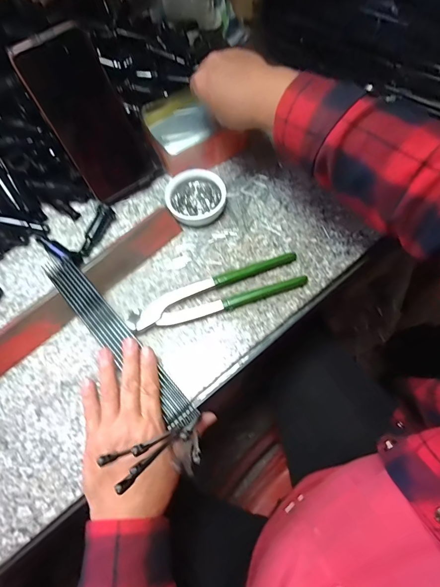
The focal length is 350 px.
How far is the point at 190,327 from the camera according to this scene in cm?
38.2

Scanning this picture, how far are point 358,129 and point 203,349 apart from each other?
9.81 inches

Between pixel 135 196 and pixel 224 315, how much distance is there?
0.666ft

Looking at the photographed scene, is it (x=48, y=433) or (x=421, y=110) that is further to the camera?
(x=421, y=110)

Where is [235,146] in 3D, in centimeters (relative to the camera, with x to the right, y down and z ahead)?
(2.0, -19.1, 45.3)

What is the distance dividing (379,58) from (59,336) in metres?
0.509

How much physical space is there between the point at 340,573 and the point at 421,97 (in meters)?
0.491

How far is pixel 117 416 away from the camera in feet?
1.055

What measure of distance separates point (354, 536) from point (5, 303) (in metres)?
0.415

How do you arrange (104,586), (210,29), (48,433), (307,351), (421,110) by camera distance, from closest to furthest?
(104,586), (48,433), (421,110), (307,351), (210,29)

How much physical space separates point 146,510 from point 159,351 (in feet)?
0.471

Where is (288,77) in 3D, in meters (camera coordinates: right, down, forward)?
(0.064, -0.201, 0.326)

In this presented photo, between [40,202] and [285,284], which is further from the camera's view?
[40,202]

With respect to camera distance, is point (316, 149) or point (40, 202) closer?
point (316, 149)

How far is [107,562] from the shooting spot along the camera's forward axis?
0.269 metres

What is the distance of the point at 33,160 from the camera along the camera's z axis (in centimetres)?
42.6

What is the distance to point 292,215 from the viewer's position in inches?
17.13

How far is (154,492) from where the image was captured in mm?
304

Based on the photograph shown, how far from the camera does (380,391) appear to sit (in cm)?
51.1

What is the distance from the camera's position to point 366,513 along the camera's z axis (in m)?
0.274

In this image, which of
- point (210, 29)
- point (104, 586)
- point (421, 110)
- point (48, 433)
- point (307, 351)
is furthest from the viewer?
point (210, 29)

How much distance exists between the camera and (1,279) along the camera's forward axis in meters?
0.420

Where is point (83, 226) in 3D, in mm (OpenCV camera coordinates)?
(-174, -86, 446)
